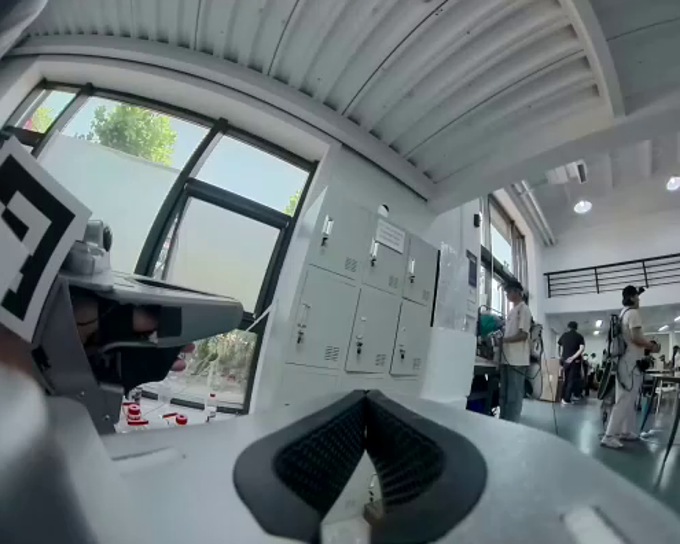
Less than 3.9 m from the camera: is that where the surface at (x=242, y=253) is? (Y/N)
Answer: Y
Depth of the surface at (x=467, y=166) from the viewer?
Answer: About 1.74 m
From where this photo was taken, how far away is the surface at (x=312, y=206)?
Answer: About 1.24 m
Where along the depth axis is the surface at (x=400, y=353), counting from the camera?
Answer: About 1.10 m
Distance of the surface at (x=179, y=232) from camera < 2 m? (Y/N)
Answer: Y
